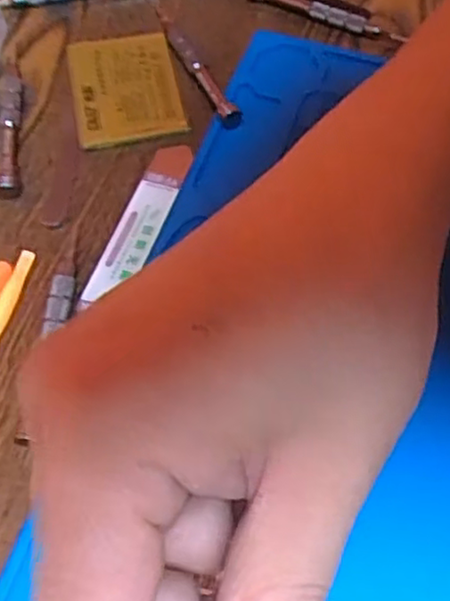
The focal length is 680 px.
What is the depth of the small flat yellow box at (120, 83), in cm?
37.0
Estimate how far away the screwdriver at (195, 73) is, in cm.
37.5
